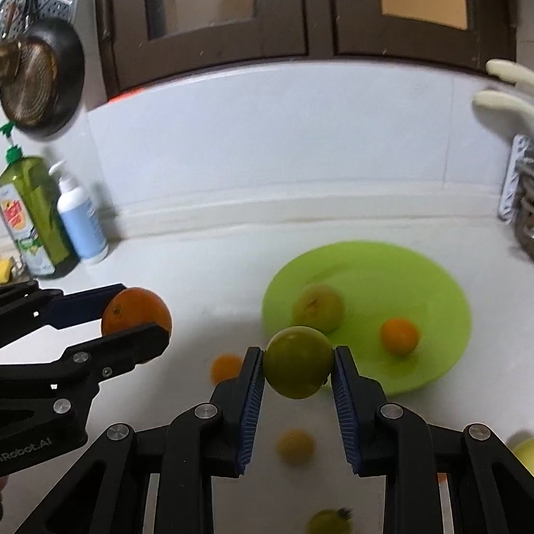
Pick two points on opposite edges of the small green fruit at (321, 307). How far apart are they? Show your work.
Real size ≈ 4.7 cm
Edge pixels: (296, 300), (344, 314)
Size in the image = sqrt((344 - 296)^2 + (314 - 300)^2) = 50 px
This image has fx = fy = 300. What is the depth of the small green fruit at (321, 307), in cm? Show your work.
Distance = focal length * real size / size in the image = 300 * 4.7 / 50 = 28.2 cm
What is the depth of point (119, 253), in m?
0.453
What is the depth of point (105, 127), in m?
0.373
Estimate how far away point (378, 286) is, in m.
0.340
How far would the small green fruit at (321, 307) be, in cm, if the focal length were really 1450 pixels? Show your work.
Distance = focal length * real size / size in the image = 1450 * 4.7 / 50 = 136.3 cm
